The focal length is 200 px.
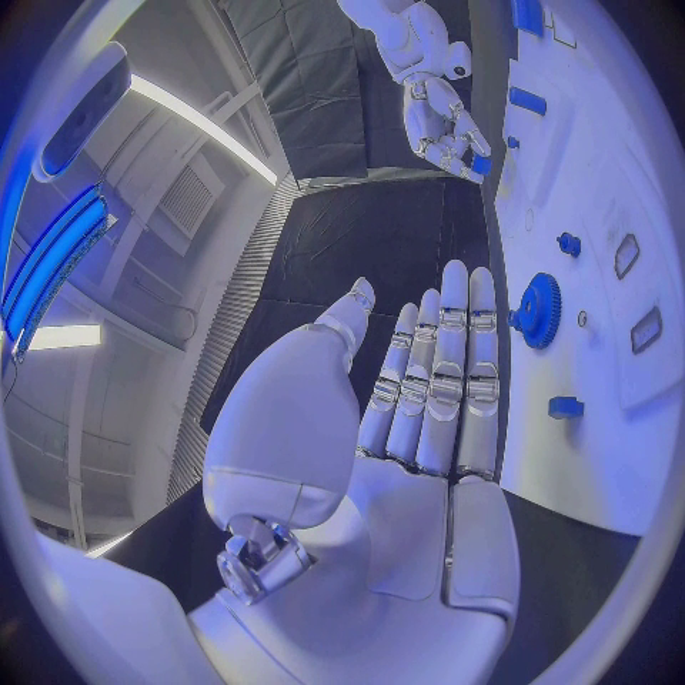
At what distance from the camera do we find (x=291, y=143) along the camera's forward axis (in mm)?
1045

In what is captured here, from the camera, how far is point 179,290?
1.46 meters

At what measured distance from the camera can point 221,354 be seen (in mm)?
1239

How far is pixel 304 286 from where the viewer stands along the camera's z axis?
40.01 inches

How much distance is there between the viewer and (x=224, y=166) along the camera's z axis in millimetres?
1655

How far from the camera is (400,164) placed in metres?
1.02

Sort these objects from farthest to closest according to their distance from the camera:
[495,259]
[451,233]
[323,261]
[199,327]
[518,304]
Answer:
[199,327]
[323,261]
[451,233]
[495,259]
[518,304]

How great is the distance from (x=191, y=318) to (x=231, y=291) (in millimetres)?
524

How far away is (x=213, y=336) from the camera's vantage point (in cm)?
135.7

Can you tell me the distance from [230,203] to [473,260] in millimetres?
2394

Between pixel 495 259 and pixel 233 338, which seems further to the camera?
pixel 233 338

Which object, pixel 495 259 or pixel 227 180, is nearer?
pixel 495 259

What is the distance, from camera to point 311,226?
3.767ft

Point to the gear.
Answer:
(537,310)

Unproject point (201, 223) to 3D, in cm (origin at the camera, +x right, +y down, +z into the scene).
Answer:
(-158.4, -108.2, 161.8)

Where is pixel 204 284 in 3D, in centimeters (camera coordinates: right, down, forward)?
(-138.6, -48.3, 156.8)

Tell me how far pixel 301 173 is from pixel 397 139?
722mm

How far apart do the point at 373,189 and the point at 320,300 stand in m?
0.68
